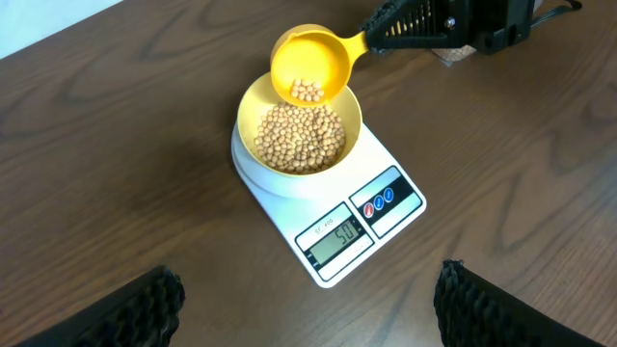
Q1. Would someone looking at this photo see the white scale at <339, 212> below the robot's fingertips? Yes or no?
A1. No

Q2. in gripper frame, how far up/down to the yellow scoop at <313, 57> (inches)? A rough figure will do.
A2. Up 2 inches

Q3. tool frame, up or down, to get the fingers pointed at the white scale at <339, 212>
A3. Down

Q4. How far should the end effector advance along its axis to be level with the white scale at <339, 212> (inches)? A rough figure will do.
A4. Roughly 8 inches

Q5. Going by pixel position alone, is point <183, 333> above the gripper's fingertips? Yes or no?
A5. No

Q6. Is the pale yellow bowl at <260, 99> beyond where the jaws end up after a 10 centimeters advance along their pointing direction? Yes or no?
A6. Yes

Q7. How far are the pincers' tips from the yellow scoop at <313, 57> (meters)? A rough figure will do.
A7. Roughly 0.20 meters

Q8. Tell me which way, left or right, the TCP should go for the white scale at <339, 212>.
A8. Right

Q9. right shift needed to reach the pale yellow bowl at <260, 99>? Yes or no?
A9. No

